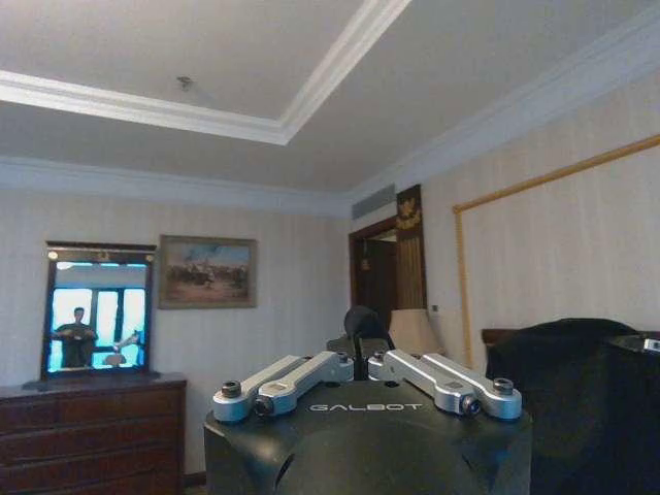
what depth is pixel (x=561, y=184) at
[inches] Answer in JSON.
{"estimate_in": 79.6}

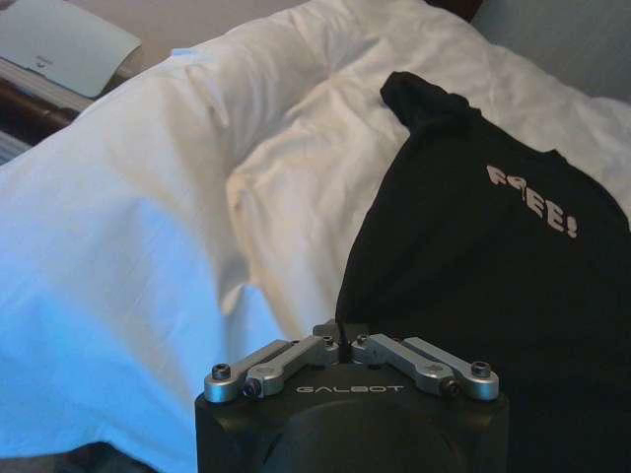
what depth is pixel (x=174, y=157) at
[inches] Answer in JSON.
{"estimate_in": 12.4}

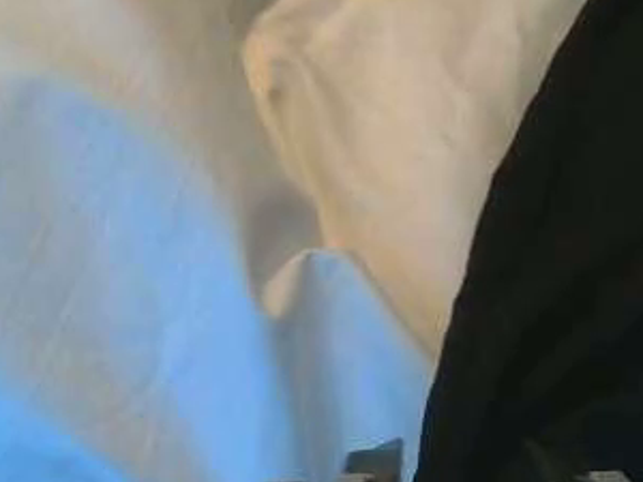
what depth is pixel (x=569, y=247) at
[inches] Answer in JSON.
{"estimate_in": 11.8}

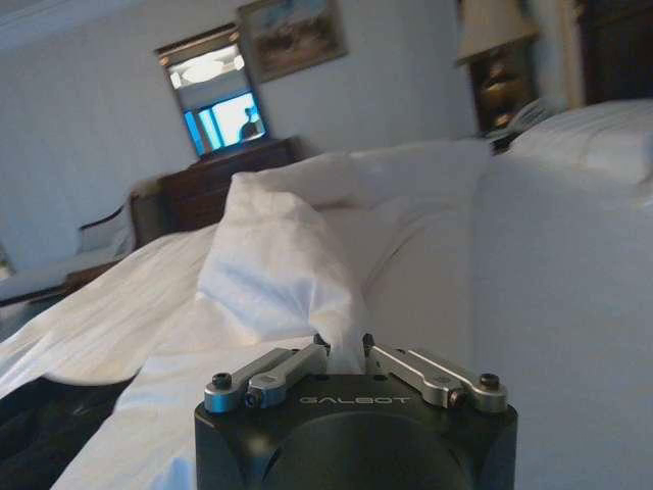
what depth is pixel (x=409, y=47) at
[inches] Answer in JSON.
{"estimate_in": 130.2}

